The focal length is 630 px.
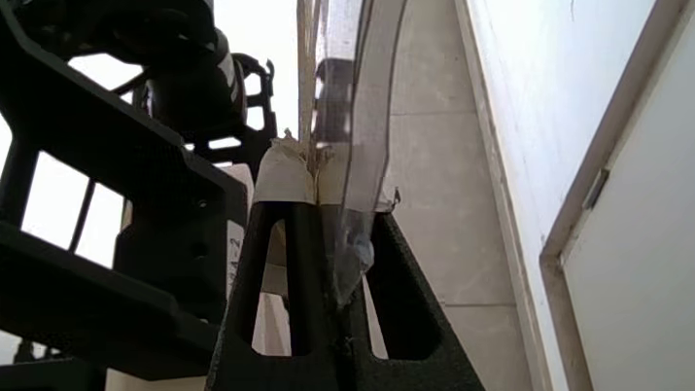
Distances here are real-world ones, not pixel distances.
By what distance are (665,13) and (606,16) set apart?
11.9cm

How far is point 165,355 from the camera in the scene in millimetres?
222

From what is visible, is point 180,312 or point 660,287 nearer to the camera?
point 180,312

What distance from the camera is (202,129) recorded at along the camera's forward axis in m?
0.606

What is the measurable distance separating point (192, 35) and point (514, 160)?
1.114 m

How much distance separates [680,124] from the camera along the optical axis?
2.773 feet

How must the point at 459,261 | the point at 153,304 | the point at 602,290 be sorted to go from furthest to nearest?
the point at 459,261, the point at 602,290, the point at 153,304

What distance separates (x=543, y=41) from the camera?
1257 mm

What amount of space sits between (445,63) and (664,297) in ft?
3.944

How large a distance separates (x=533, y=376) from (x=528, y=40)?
0.693m

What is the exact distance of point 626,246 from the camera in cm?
101.8

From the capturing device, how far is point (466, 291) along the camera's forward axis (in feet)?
4.962

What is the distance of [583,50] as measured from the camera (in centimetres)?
105.8

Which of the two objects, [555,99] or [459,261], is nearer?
[555,99]

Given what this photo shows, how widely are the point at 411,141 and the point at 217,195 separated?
1547 millimetres

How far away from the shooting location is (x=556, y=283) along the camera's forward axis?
1.312 meters

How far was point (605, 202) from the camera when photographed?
1.094 m

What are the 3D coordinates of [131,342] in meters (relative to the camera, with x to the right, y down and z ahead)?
(-0.074, 0.050, 0.210)

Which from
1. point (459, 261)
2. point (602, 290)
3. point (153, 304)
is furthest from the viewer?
point (459, 261)

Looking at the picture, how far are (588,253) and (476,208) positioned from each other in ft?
1.613

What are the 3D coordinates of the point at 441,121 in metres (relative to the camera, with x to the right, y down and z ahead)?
(0.256, -0.210, 1.837)

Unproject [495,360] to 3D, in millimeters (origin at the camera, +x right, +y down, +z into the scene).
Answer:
(308, 351, 1414)

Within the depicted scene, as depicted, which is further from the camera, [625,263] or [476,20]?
[476,20]
